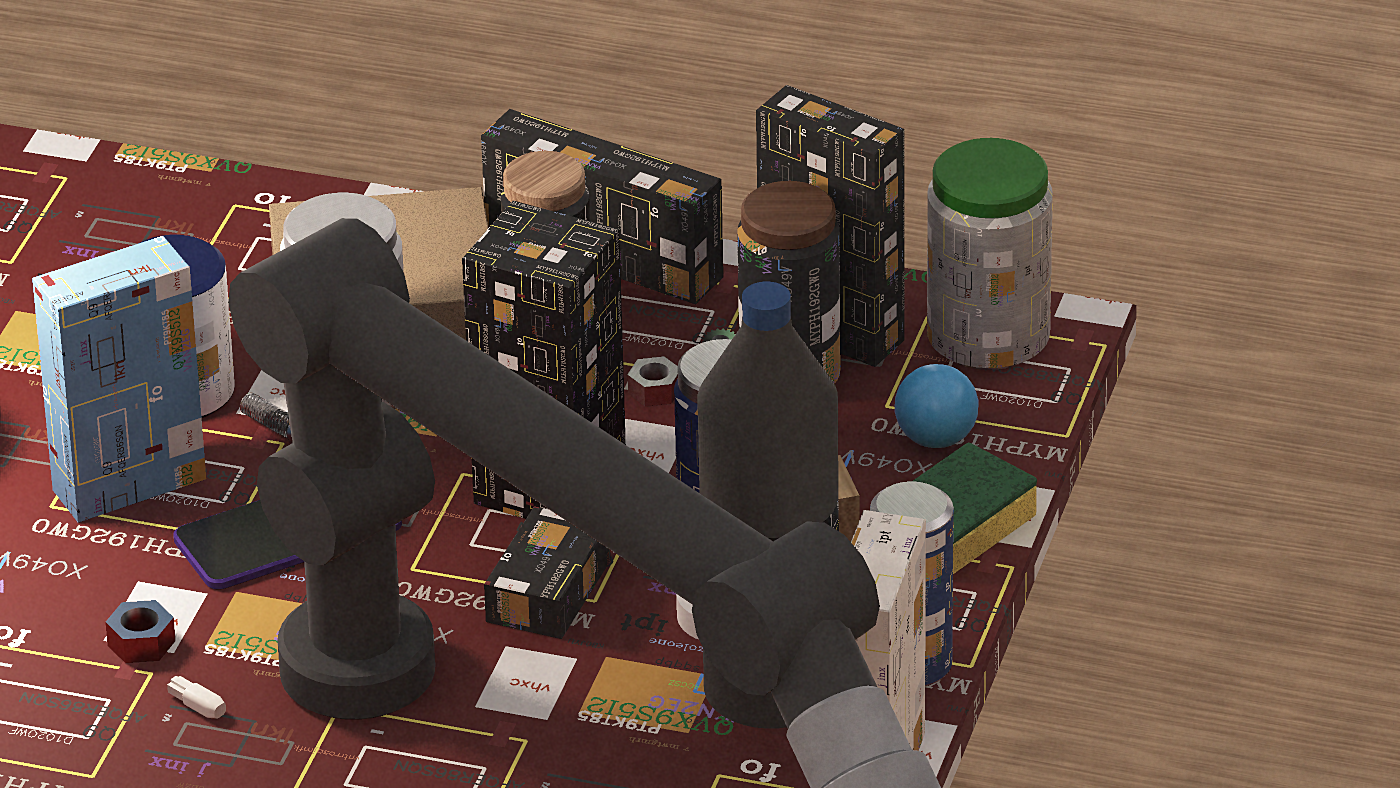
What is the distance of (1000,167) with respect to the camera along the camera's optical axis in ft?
14.728

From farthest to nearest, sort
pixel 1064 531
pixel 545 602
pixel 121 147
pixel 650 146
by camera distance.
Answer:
pixel 650 146
pixel 1064 531
pixel 121 147
pixel 545 602

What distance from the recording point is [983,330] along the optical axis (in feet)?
14.821

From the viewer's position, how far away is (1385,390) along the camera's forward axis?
5996 millimetres

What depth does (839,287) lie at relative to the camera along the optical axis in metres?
4.492

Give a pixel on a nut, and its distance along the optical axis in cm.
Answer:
(653, 381), 451.2 cm

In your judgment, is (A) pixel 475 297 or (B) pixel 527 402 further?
(A) pixel 475 297

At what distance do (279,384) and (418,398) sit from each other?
0.494 metres

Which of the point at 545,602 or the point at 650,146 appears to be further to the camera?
the point at 650,146

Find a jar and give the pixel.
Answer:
(989, 254)

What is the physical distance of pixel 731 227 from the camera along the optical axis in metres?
6.217

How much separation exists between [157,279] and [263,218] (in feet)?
1.192

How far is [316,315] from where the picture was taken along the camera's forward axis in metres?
4.081

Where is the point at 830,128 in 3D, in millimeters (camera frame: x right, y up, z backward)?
(88, 179, -4466)

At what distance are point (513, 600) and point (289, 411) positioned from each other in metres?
0.239

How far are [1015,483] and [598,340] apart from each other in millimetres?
294

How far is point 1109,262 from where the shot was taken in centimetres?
616.1

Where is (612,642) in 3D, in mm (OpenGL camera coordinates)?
(-57, -162, -4314)

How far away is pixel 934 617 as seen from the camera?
13.897 ft
